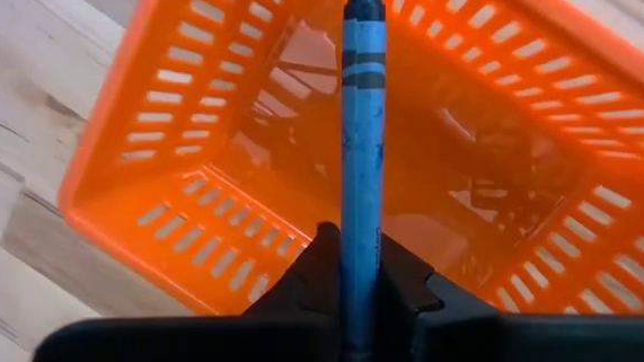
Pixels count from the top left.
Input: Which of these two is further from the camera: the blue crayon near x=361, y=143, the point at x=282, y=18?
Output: the point at x=282, y=18
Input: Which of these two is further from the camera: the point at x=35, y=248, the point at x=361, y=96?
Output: the point at x=35, y=248
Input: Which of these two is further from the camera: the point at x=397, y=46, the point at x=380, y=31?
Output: the point at x=397, y=46
